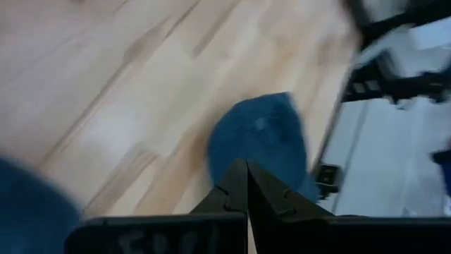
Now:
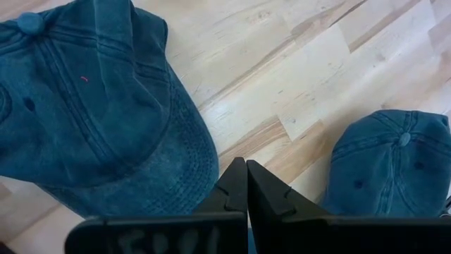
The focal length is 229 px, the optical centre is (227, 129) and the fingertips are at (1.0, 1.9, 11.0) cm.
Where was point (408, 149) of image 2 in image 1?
[268, 129]
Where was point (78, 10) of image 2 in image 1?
out of view
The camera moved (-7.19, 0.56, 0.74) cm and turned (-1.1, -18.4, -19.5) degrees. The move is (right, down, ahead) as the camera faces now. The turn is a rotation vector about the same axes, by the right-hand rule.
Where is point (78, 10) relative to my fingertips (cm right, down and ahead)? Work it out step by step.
Same point in image 1: out of view, so can't triangulate
Estimated depth ~ 18.4 cm
Right of the camera ~ -12.1 cm
Down from the camera ~ -9.7 cm
Offset = (right, down, depth) - fingertips = (-12.1, -9.7, 18.4) - (1.0, 1.9, 11.0) = (-13.1, -11.6, 7.4) cm
Between the fingers? no
